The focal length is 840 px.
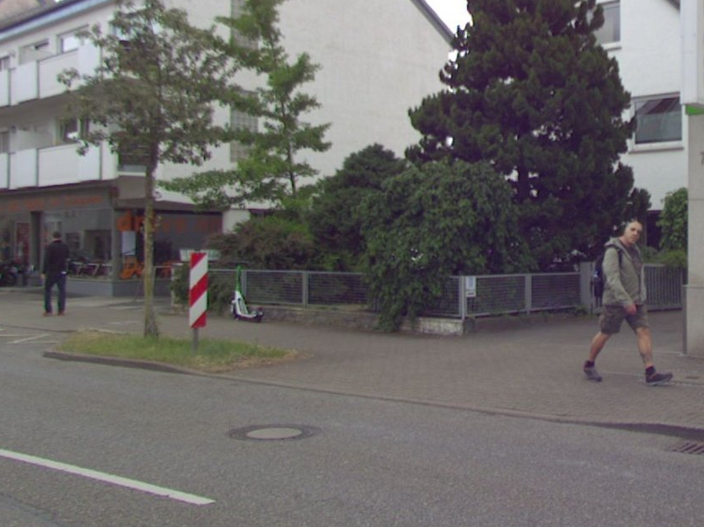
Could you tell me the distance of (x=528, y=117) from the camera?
50.4 ft

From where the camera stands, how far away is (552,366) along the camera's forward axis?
33.3 feet

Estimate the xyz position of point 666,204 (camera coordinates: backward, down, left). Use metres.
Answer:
(-19.75, -1.42, -7.75)

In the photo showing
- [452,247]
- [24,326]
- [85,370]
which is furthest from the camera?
[24,326]

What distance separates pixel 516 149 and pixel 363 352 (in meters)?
4.93

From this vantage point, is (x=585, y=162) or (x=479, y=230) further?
(x=585, y=162)

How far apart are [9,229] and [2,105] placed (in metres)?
6.72

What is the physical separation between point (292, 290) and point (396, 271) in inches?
214

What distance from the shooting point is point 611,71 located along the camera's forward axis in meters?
15.7

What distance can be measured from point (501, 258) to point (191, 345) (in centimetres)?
533

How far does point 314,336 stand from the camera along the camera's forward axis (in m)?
14.5

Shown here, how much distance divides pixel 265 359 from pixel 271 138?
11242mm

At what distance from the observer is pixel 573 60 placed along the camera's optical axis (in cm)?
1515

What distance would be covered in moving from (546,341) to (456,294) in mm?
2560

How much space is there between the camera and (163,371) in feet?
38.2

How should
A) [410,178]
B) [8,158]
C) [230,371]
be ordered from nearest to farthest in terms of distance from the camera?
[230,371] < [410,178] < [8,158]

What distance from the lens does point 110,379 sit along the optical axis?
11.2 m

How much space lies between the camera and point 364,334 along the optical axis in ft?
46.9

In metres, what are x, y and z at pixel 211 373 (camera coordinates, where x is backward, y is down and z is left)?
(-11.29, 1.35, 1.72)

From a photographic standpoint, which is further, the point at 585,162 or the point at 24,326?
the point at 24,326

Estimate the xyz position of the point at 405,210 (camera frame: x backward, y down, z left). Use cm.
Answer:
(-1459, -88, -96)

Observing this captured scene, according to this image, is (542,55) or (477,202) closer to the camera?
(477,202)

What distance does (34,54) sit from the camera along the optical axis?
3036cm
